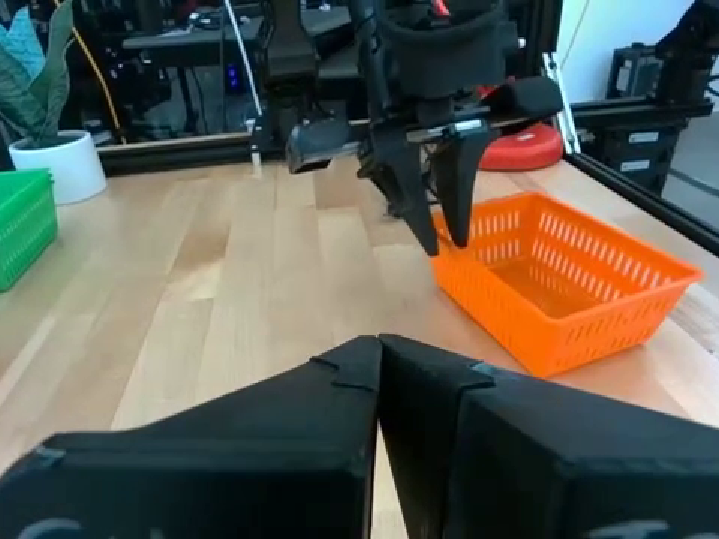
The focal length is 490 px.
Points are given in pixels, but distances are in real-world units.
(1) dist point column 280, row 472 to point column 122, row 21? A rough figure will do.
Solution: 2.04m
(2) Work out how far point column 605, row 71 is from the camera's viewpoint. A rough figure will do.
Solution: 2.20m
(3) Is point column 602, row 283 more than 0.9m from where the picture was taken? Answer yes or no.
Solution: no
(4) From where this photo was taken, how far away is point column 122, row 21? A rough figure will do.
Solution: 1.67m
